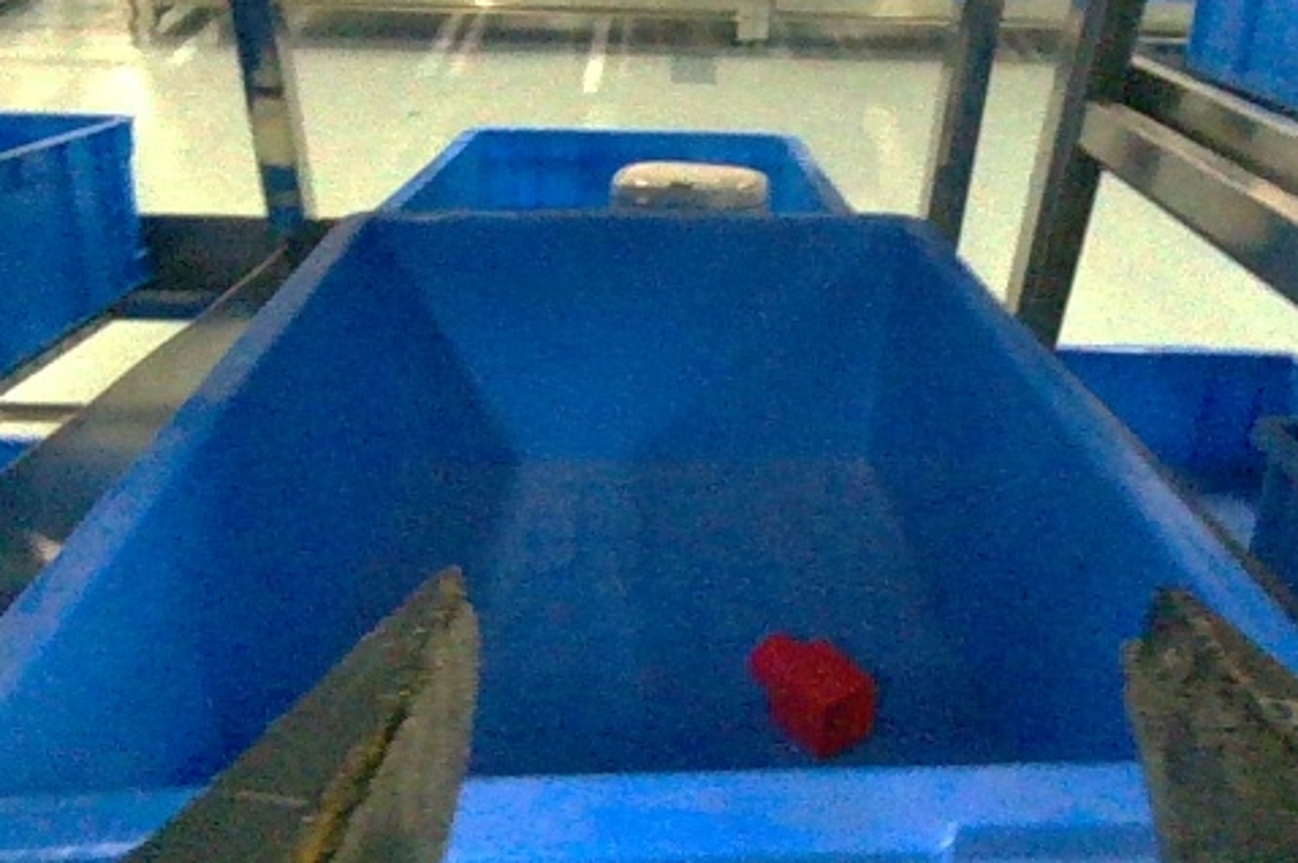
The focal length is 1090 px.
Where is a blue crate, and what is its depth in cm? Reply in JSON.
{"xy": [484, 403], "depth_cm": 70.6}
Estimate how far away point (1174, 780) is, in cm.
9.0
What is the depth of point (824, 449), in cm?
73.1
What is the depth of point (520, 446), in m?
0.718
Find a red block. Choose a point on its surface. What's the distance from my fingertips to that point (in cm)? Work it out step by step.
Where the fingertips would meet: pixel (798, 609), depth ≈ 10.1 cm
Red block: pixel (818, 687), depth ≈ 47.6 cm
Ahead = object depth - fingertip depth = 47.6 - 10.1 = 37.5 cm
Right of the fingertips ≈ 4.2 cm
Down from the fingertips ≈ 12.0 cm
Distance = √(ahead² + right² + down²) = √(37.5² + 4.2² + 12.0²) = 39.6 cm
